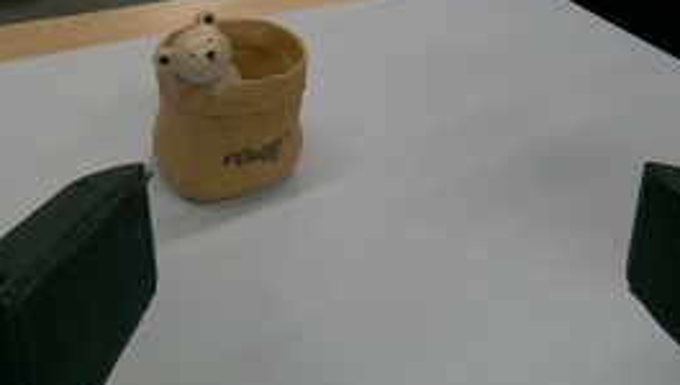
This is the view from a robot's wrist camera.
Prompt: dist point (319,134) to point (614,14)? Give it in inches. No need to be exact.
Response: 47 inches.

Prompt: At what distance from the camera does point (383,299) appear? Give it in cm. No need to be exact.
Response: 28 centimetres.

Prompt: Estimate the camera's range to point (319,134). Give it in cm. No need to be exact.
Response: 37 centimetres.

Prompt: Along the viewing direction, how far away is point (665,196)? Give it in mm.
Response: 85 millimetres.

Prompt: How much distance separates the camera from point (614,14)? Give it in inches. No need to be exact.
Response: 50 inches.

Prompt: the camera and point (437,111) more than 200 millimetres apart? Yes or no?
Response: Yes.

